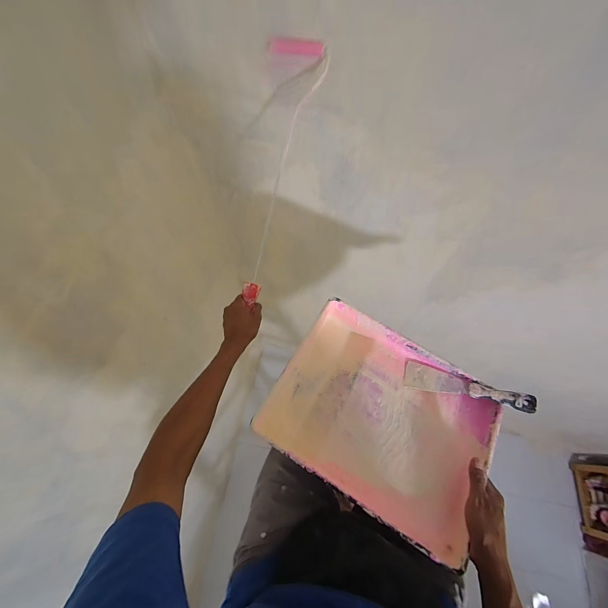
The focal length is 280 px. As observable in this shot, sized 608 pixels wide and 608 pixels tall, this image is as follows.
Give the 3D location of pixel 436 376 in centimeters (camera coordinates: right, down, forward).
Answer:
(24.5, 13.3, 51.5)

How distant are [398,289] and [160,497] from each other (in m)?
0.933

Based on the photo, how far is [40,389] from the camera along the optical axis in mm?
512

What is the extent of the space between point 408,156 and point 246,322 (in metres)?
0.520

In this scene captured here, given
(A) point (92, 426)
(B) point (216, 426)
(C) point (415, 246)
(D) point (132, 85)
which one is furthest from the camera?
(B) point (216, 426)

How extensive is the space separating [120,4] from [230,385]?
165.6 centimetres

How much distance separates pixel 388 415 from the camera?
49.4 cm

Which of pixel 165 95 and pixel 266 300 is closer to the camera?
pixel 165 95

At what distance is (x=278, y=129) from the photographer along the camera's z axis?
0.682 metres

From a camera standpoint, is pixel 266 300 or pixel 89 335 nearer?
pixel 89 335

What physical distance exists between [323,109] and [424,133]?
0.723ft

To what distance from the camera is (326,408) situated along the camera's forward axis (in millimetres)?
504

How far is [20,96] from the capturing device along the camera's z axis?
39.5 centimetres

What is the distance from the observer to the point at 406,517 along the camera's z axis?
41.7 centimetres

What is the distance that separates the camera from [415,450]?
1.547 ft

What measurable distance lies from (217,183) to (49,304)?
1.971ft

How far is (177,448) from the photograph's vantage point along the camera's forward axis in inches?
14.21

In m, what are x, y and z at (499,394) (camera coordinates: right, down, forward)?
(0.333, 0.154, 0.474)

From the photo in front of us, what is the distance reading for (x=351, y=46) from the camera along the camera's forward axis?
51.3cm

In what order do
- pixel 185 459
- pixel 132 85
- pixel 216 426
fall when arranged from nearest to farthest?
pixel 185 459 → pixel 132 85 → pixel 216 426

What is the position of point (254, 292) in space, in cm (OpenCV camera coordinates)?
(-10.0, -2.3, 56.2)

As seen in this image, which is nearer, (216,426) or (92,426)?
(92,426)

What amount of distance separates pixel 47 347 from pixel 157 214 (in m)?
0.416
